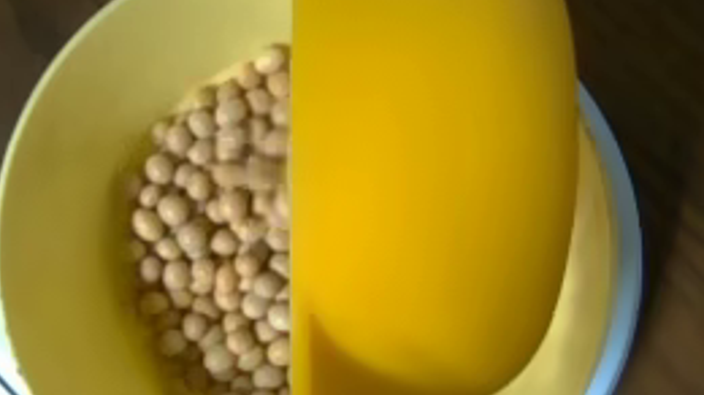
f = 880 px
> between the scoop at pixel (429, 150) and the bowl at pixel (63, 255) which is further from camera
It would be the bowl.
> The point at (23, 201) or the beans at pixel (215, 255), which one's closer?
It's the point at (23, 201).
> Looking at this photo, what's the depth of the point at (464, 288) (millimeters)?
Depth: 94 millimeters.
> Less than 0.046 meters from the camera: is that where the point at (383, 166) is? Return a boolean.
false
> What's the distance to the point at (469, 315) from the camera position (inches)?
The camera is 3.7 inches from the point at (469, 315).
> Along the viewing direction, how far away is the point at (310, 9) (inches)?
3.6 inches from the camera.
